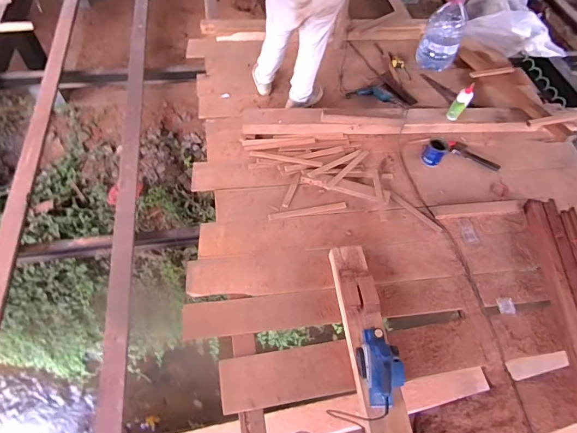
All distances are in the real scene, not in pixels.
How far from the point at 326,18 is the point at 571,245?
1516 mm

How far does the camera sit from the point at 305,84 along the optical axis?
207.8cm

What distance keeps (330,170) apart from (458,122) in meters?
0.839

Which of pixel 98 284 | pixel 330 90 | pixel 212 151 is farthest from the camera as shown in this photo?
pixel 98 284

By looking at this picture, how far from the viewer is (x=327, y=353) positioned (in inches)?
56.21

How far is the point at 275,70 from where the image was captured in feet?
6.954

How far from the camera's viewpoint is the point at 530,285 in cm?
167.0

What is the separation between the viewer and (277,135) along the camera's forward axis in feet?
6.682

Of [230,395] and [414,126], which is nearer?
[230,395]

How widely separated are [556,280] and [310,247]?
3.557 feet

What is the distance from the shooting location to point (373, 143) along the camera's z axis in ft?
6.800

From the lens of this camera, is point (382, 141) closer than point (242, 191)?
No

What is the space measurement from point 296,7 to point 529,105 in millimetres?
1544

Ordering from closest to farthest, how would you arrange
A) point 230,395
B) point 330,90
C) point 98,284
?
point 230,395, point 330,90, point 98,284

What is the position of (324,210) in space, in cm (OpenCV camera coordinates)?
(17.6, -2.8, 182.9)

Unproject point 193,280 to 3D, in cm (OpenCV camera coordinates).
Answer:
(-40.5, 27.2, 158.5)

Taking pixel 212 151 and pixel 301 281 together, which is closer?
pixel 301 281

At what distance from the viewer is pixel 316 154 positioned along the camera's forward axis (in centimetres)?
205.7

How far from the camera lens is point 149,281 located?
8.904ft

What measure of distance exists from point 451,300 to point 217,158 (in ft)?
4.370

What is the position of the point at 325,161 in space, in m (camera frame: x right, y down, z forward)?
(0.208, -0.305, 2.062)

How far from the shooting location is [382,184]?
1.918m

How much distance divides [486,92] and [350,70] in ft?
2.853
